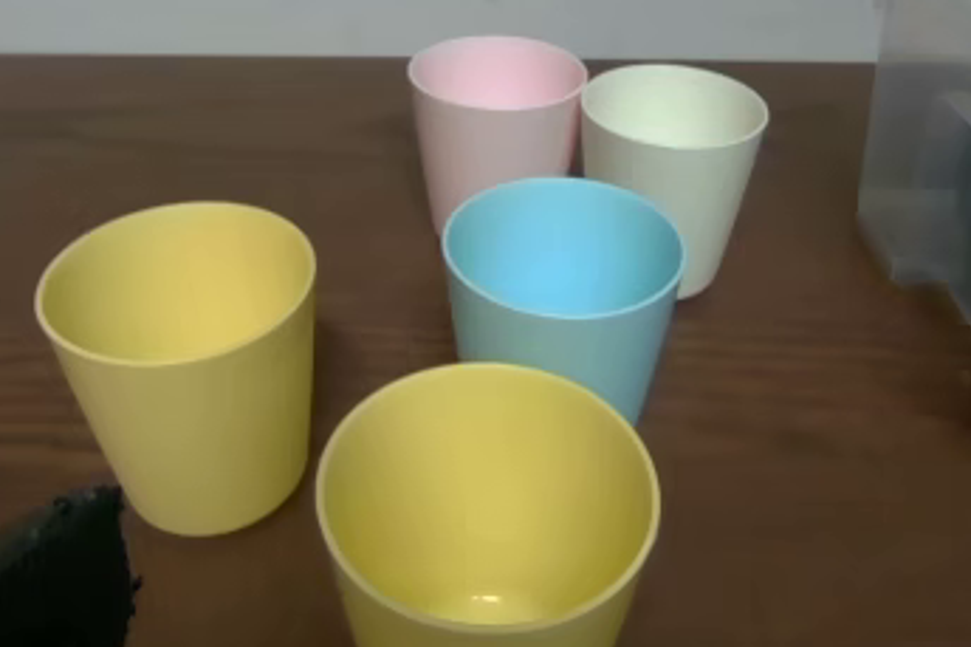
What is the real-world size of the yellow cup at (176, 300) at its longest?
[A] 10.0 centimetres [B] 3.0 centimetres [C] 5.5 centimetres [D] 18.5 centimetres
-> [A]
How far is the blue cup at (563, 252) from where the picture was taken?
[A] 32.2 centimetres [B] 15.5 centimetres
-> [A]
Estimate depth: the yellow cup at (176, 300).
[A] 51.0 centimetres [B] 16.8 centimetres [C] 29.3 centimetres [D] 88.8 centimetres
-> [C]
